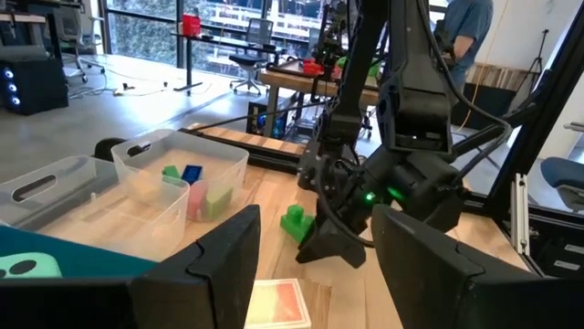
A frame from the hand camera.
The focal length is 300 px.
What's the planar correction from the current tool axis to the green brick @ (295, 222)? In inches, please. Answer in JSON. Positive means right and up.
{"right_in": -0.4, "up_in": -7.4}
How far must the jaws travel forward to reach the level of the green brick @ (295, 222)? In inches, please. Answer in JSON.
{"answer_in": 12.4}
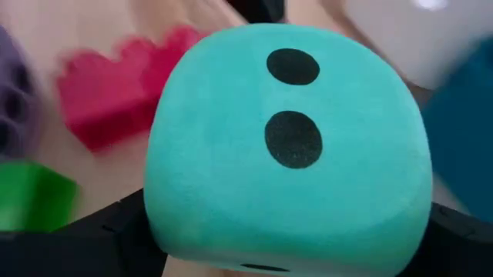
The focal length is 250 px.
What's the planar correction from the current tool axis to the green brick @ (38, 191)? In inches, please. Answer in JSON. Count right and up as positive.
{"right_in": -4.2, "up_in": -0.3}
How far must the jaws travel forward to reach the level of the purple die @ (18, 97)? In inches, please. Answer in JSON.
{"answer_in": 1.7}
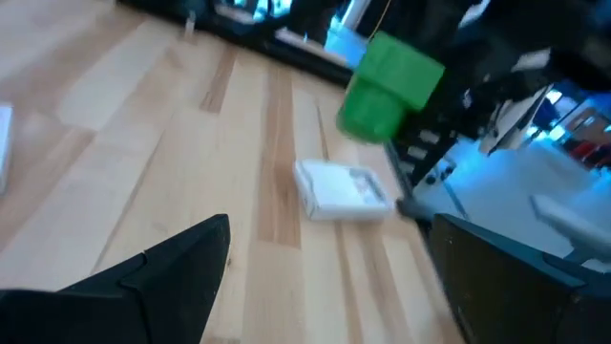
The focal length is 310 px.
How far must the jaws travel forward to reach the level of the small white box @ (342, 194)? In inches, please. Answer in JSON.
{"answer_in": 6.8}
